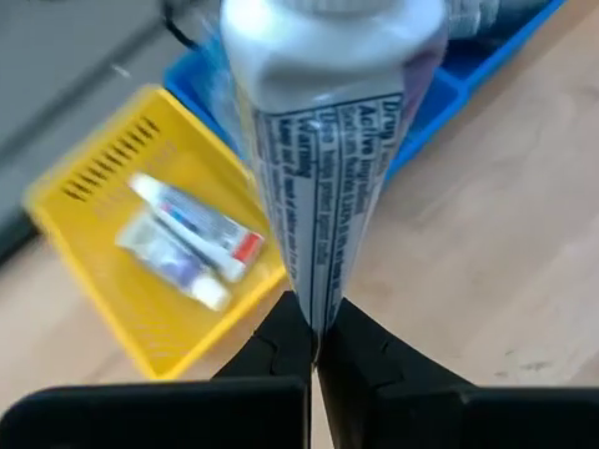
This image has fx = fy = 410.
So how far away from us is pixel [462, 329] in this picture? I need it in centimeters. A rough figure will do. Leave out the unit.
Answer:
24
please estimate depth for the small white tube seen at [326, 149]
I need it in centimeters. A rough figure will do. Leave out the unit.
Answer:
6
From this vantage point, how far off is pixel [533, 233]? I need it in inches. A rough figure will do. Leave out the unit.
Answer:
10
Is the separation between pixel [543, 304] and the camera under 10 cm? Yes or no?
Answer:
no
